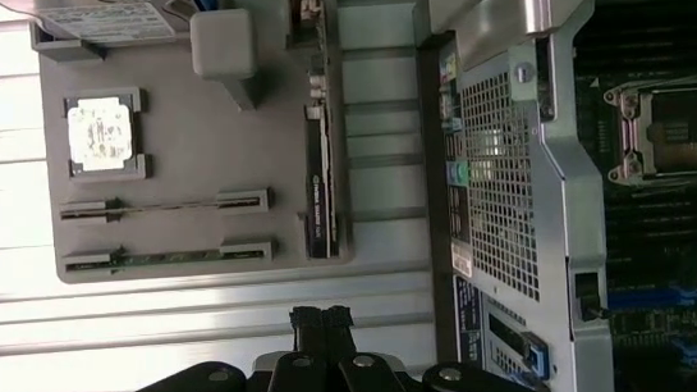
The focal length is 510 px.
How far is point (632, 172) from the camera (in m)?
0.354
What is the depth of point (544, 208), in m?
0.222
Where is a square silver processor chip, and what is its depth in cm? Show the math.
Position in the image: (99, 121)
Edge pixels: (98, 99), (102, 170)
Span in the image = √((102 - 98)² + (170 - 99)²) = 71 px
Real span ≈ 5.0 cm
Distance = focal length × real span / span in the image = 510 × 5.0 / 71 = 35.9 cm
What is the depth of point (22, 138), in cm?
36.9
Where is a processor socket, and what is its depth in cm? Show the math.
Position in the image: (664, 119)
Edge pixels: (656, 86), (656, 182)
Span in the image = 182 - 86 = 96 px
Real span ≈ 6.8 cm
Distance = focal length × real span / span in the image = 510 × 6.8 / 96 = 36.1 cm
